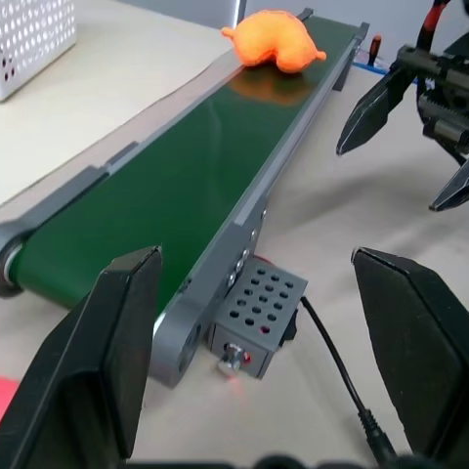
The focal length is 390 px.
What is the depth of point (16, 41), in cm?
39.7
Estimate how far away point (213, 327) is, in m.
0.22
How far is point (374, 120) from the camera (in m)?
0.26
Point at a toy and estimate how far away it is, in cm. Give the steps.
Position in the image: (276, 40)
Endpoints: (239, 60), (306, 28)
Span in the image = sqrt((306 - 239)^2 + (60 - 28)^2) = 74 px
Actual span: about 7.9 cm
Distance from the camera = focal length * actual span / span in the image = 390 * 7.9 / 74 = 41.6 cm
